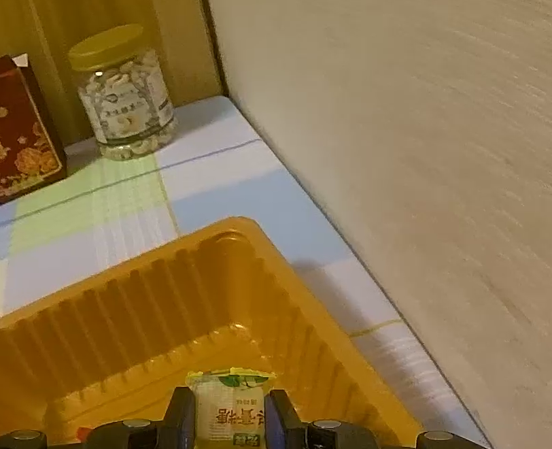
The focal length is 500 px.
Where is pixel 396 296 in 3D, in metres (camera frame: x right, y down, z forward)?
(0.081, 0.047, 0.335)

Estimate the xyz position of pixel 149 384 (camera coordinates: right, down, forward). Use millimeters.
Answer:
(-81, 102, 311)

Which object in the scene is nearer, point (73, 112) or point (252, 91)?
point (252, 91)

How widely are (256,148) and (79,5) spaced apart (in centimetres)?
28.5

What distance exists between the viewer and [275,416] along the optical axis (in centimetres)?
11.1

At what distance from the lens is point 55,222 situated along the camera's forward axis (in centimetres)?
49.5

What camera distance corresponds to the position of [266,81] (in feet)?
1.592

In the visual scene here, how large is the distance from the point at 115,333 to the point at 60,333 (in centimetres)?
3.6

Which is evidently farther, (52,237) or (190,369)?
(52,237)

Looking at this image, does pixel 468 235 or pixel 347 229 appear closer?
pixel 468 235

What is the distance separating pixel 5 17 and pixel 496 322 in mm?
599

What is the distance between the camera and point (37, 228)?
49.2 cm

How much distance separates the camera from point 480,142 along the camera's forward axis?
0.198 metres

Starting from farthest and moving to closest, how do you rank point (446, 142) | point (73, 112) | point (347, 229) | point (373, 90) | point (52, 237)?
point (73, 112) → point (52, 237) → point (347, 229) → point (373, 90) → point (446, 142)

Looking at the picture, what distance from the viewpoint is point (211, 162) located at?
1.747 ft

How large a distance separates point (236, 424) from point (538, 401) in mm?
149

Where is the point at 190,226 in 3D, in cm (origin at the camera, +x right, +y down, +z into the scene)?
(-7.5, 0.2, 44.8)

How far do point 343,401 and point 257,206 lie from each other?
249 millimetres

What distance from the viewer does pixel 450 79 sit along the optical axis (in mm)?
203

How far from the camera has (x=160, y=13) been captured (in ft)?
1.936

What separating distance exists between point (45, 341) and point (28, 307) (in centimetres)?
2.5

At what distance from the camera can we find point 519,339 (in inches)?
8.08

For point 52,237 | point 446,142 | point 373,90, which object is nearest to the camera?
point 446,142
